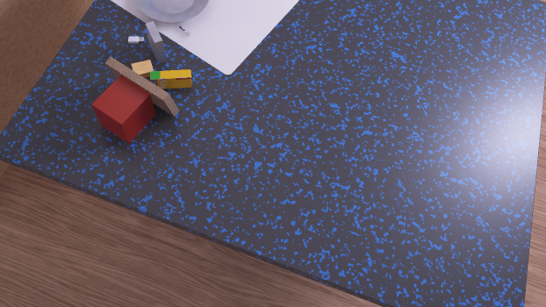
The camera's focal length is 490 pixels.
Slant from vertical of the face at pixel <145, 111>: 0 deg
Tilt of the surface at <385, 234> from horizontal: 0 deg
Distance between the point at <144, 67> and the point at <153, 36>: 76 mm
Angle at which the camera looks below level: 64 deg
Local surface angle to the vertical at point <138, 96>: 90 deg
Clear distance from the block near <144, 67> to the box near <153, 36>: 15 mm
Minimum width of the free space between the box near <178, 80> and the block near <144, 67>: 14 mm
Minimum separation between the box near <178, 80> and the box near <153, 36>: 48 mm
